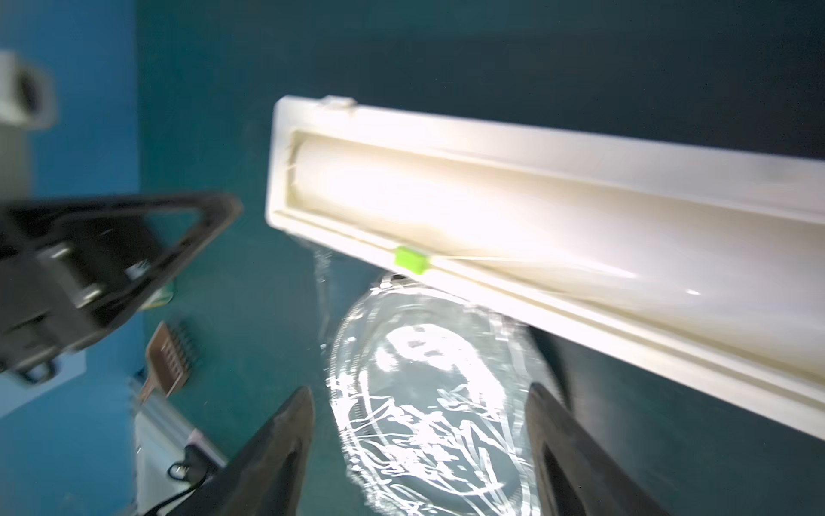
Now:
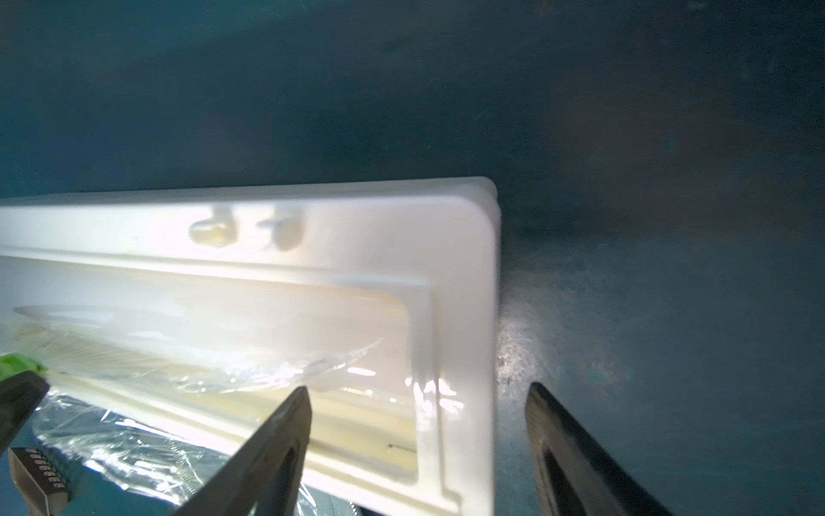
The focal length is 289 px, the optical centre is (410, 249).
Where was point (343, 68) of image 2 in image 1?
[743, 85]
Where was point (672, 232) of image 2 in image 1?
out of view
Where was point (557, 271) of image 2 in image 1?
out of view
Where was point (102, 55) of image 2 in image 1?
[465, 27]
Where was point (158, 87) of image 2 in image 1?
[515, 62]
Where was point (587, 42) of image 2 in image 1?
out of view
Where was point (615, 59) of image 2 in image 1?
out of view
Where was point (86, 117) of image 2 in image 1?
[418, 71]
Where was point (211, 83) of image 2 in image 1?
[579, 69]
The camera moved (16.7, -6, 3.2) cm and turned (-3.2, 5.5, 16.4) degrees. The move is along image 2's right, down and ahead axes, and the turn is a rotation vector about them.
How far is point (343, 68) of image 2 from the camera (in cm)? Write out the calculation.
Match in image 1: (743, 85)
Lens distortion: small, but non-square pixels can throw off triangulation
Depth ≈ 13.5 cm
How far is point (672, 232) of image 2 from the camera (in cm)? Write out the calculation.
Match in image 1: out of view, so can't triangulate
Depth ≈ 11.2 cm
